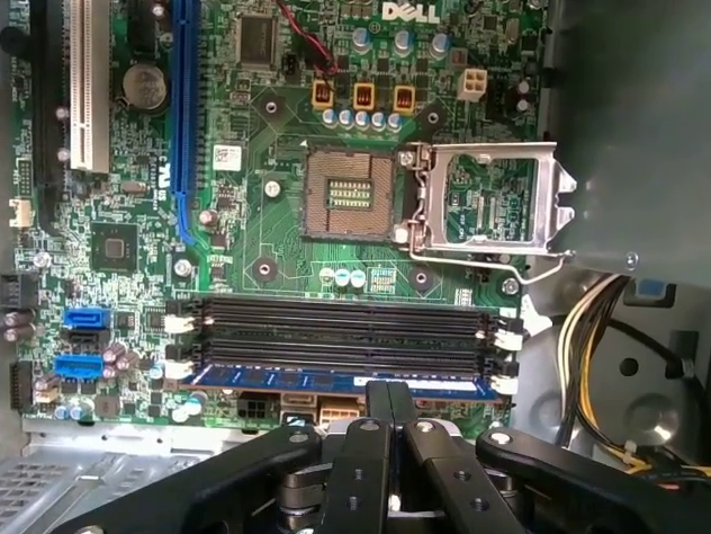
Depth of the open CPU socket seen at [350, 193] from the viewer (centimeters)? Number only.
20.8
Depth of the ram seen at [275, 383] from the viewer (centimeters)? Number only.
18.7
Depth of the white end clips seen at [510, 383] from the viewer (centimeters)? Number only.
20.1
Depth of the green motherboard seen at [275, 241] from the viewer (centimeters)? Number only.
21.1
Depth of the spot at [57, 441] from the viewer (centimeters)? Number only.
22.8
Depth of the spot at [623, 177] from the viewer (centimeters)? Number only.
15.4
